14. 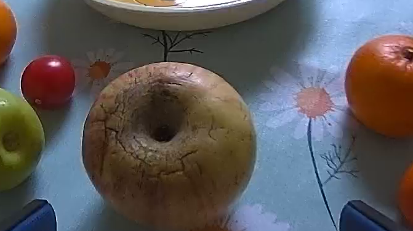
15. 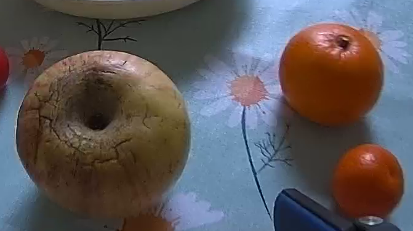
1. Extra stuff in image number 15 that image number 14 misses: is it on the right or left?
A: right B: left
A
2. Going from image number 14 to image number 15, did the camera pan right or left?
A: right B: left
A
